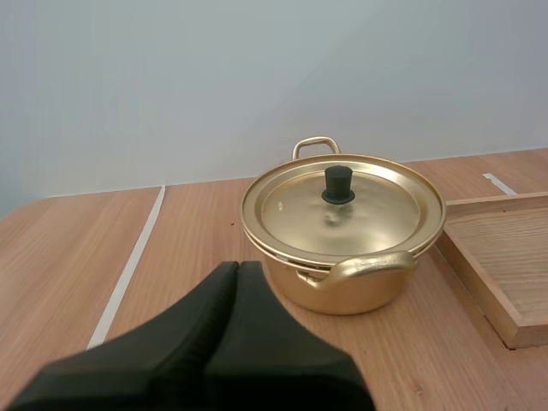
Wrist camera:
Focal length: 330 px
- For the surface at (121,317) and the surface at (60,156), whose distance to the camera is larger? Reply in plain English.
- The surface at (60,156) sits farther back.
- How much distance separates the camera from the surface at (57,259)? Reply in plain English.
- It's 37.0 cm away.
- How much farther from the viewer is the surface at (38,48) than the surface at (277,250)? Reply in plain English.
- The gap is 15.3 cm.
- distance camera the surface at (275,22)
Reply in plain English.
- Its depth is about 39.5 cm.
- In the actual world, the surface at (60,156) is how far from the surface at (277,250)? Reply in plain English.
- Just about 39.8 cm.
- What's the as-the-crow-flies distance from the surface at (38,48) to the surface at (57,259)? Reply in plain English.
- Straight line: 25.2 cm.
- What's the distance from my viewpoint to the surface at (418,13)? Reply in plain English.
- Close to 39.8 cm.
